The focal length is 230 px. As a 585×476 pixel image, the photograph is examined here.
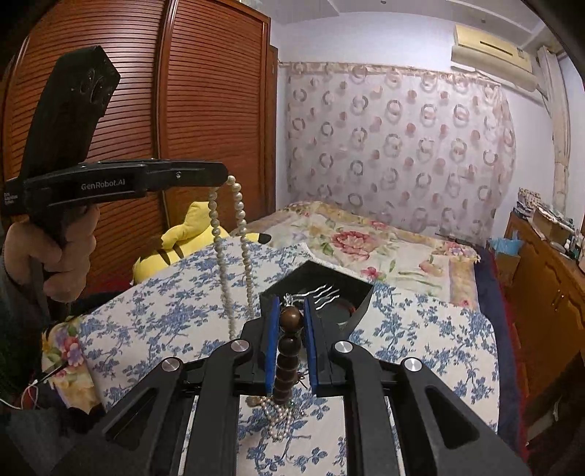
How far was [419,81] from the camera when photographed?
4.373 feet

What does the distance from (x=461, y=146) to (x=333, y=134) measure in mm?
1227

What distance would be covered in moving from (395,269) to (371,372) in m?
1.025

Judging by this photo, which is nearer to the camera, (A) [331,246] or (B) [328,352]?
(B) [328,352]

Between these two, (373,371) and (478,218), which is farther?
(478,218)

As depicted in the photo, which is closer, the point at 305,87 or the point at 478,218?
the point at 478,218

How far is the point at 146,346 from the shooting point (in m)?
0.271

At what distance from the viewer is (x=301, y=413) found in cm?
20.8

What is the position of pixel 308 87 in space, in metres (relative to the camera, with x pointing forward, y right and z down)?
(1.859, 0.168, -1.605)

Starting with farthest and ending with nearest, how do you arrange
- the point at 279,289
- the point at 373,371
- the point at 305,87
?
the point at 305,87, the point at 279,289, the point at 373,371

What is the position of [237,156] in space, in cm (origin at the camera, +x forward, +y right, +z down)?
(117.7, -30.6, -51.0)

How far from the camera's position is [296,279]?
1.261 feet

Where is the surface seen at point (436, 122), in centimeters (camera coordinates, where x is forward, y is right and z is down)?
(143.6, 125.6, -107.6)

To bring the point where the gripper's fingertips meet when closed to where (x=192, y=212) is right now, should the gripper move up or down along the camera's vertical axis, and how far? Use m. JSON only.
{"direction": "up", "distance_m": 0.153}

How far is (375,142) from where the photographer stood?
5.938 ft

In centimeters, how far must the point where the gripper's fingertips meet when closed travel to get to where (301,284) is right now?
27.4

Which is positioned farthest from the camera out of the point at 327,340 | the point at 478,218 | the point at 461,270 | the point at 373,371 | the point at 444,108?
the point at 478,218

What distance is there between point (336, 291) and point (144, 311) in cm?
35.2

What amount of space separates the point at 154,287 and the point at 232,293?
173 mm

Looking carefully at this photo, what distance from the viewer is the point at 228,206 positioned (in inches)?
48.34

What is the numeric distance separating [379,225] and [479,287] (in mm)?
763

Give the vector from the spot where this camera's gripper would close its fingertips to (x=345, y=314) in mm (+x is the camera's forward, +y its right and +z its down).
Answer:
(221, 88, 74)

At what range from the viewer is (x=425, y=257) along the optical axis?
105.3 centimetres

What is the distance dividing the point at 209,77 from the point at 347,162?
1.530 meters

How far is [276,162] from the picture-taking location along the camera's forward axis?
238.0cm

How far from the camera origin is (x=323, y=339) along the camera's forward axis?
0.083 m

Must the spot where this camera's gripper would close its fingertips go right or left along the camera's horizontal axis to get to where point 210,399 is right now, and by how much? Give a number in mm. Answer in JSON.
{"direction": "left", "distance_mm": 25}
